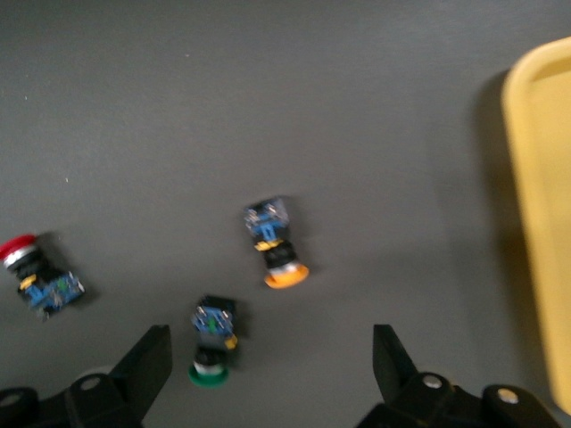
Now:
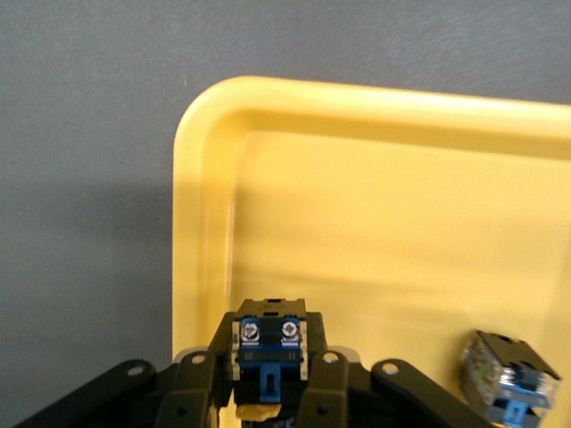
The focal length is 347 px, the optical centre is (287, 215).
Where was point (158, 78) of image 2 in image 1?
[445, 79]
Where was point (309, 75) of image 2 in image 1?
[544, 38]
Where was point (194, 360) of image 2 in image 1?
on the gripper
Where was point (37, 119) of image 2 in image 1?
[369, 135]
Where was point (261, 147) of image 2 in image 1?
[528, 94]
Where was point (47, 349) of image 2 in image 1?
[401, 296]
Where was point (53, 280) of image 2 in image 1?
[397, 243]
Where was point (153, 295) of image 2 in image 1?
[471, 225]
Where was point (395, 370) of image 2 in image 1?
on the gripper
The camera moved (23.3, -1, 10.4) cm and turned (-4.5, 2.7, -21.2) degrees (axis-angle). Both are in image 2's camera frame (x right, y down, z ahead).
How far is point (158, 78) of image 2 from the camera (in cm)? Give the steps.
Same point in image 1: (445, 79)
Lens distortion: small
Without the rotation = (445, 79) rotated by (4.5, -2.7, 21.2) degrees = (473, 115)
Parallax in x = 473 − 158 = 315 px
Pixels from centre = 473 − 287 = 186 px
Depth = (focal length × move right − pixels from centre × move ahead) ÷ parallax = (347 × 23.3 − 186 × 10.4) ÷ 315 = (8085.1 − 1934.4) ÷ 315 = 6150.7 ÷ 315 = 19.5 cm
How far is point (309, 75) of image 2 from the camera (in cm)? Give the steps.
Same point in image 1: (544, 38)
Lens distortion: small
Without the rotation = (544, 38) rotated by (4.5, -2.7, 21.2) degrees = (578, 114)
Parallax in x = 578 − 309 = 269 px
Pixels from centre = 578 − 287 = 291 px
Depth = (focal length × move right − pixels from centre × move ahead) ÷ parallax = (347 × 23.3 − 291 × 10.4) ÷ 269 = (8085.1 − 3026.4) ÷ 269 = 5058.7 ÷ 269 = 18.8 cm
